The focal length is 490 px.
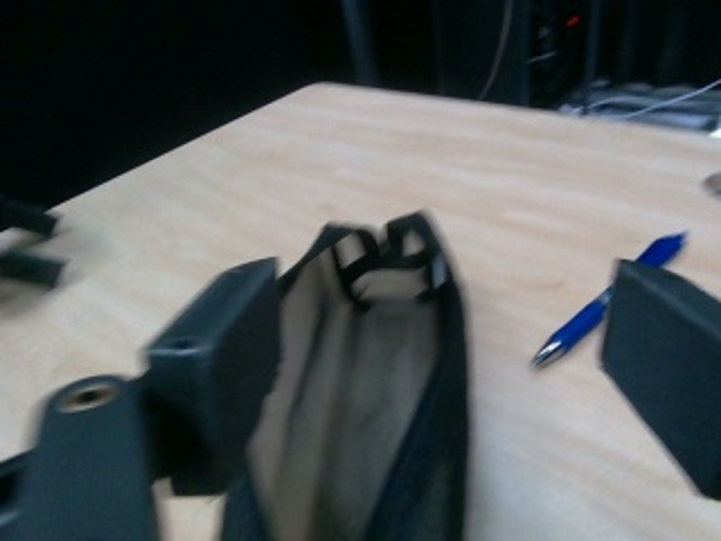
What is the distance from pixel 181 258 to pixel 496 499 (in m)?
0.30

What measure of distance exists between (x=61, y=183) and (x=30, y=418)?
95.0 cm

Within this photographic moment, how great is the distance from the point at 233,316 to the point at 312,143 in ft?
1.60

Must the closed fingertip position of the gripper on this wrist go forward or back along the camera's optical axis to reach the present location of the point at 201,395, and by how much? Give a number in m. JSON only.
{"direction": "back", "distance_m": 0.044}

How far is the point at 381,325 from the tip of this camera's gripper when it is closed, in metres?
0.19

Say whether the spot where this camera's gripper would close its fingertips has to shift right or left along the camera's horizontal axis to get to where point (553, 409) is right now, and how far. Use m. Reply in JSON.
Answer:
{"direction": "right", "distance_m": 0.076}

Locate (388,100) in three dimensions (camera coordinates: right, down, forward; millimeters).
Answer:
(36, -212, 609)

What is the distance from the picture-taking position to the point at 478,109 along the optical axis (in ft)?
1.76

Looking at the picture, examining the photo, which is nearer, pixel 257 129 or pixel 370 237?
pixel 370 237

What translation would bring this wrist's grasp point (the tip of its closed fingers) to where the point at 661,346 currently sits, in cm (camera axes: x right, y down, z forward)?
(3.4, 0.6, -3.3)

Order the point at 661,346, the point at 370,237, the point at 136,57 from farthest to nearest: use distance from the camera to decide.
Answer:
the point at 136,57 → the point at 370,237 → the point at 661,346

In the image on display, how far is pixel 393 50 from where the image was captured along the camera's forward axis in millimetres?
1559

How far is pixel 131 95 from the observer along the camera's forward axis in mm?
1136

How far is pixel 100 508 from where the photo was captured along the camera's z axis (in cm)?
4.8

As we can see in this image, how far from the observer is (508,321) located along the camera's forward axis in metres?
0.28

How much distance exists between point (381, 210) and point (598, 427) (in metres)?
0.24

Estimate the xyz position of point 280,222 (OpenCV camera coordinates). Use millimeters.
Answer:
(-66, -41, 416)

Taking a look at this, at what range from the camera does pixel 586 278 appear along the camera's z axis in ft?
0.96

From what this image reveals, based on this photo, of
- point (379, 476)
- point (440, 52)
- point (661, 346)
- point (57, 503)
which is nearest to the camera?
point (57, 503)

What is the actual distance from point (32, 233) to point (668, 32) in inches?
83.90

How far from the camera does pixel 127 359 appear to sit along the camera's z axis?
1.035 feet

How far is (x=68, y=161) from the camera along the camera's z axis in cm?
108.3

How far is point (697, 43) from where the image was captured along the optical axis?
1.72m

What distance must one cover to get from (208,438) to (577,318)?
0.23m

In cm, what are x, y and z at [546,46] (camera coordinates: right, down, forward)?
(67.4, -81.3, 172.4)

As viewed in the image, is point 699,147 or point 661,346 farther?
point 699,147

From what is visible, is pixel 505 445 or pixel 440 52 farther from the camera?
pixel 440 52
